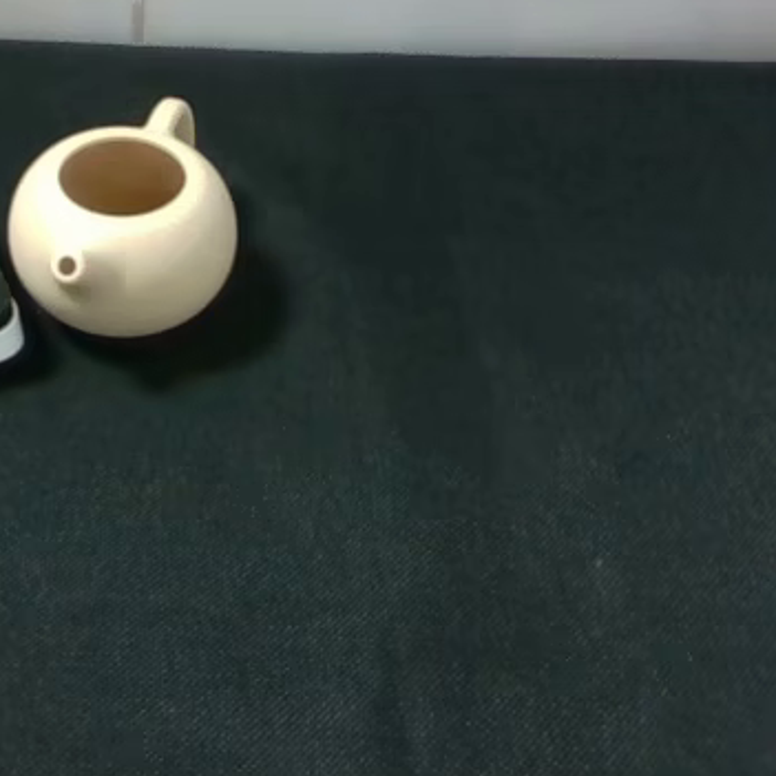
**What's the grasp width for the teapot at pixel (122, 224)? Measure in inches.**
3.3 inches

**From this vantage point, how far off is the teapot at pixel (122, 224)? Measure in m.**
0.476 meters

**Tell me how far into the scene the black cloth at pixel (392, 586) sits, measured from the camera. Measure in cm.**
44.3 centimeters

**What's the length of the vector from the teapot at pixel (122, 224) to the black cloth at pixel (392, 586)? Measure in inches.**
6.2 inches

